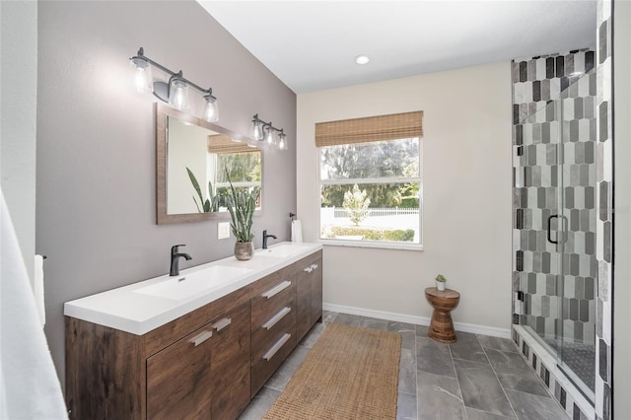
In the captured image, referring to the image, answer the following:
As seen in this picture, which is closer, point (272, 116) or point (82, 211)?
point (82, 211)

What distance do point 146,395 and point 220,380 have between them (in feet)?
1.32

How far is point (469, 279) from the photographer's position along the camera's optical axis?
2.56 meters

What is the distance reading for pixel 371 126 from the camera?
2.87 metres

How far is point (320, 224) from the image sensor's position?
3.17m

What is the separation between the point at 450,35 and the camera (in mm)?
2088

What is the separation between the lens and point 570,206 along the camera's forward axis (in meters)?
1.91

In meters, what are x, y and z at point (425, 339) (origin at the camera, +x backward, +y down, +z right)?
(-2.42, 1.19, 1.01)

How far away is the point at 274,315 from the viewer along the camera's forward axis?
5.84 ft

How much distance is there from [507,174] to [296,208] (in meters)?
2.18

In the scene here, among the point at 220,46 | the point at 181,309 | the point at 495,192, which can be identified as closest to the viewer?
the point at 181,309

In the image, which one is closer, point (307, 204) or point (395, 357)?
point (395, 357)

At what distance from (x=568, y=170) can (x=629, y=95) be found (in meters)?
1.13

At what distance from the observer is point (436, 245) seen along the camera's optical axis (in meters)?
2.67

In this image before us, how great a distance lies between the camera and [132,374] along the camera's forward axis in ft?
3.09

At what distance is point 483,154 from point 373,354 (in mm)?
2076

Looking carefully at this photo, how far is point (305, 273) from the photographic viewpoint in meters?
2.26

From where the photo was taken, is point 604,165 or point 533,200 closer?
point 604,165

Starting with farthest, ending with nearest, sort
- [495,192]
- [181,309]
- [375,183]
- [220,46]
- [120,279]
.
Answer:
[375,183]
[495,192]
[220,46]
[120,279]
[181,309]

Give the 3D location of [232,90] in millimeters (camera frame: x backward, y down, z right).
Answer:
(-2131, -970, -674)

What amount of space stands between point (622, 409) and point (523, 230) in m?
1.64

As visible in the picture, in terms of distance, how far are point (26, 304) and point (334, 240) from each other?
2.74 metres

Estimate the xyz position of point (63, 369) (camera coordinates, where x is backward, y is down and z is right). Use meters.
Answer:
(-1.10, 0.67, -1.05)
